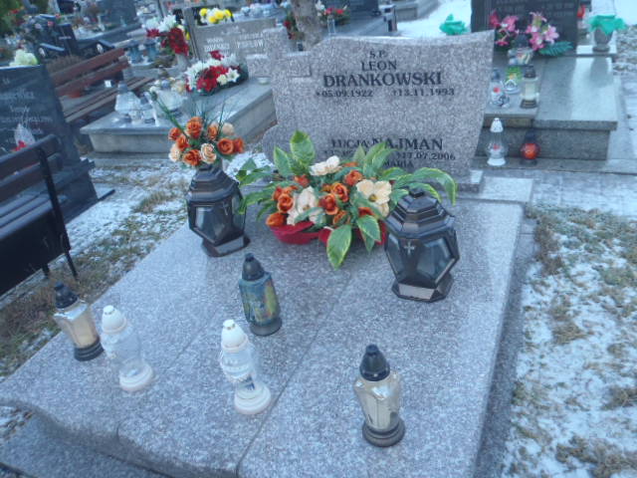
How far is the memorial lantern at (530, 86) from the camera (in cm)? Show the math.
Opposite edges: (532, 65), (528, 108)
True size ≈ 28.1 cm
Size in pixels = sqrt((532 - 528)^2 + (108 - 65)^2) = 43 px
Focal length ≈ 510 px
Depth = focal length * true size / size in pixels = 510 * 28.1 / 43 = 333.3 cm
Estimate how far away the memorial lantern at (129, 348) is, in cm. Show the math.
Opposite edges: (104, 306), (141, 389)
True size ≈ 24.2 cm
Size in pixels = sqrt((141 - 104)^2 + (389 - 306)^2) = 91 px
Depth = focal length * true size / size in pixels = 510 * 24.2 / 91 = 135.6 cm
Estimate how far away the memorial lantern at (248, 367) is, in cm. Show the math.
Opposite edges: (224, 320), (258, 412)
True size ≈ 25.9 cm
Size in pixels = sqrt((258 - 224)^2 + (412 - 320)^2) = 98 px
Depth = focal length * true size / size in pixels = 510 * 25.9 / 98 = 134.8 cm
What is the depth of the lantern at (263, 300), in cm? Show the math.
Opposite edges: (248, 253), (268, 335)
True size ≈ 24.4 cm
Size in pixels = sqrt((268 - 248)^2 + (335 - 253)^2) = 84 px
Depth = focal length * true size / size in pixels = 510 * 24.4 / 84 = 148.1 cm
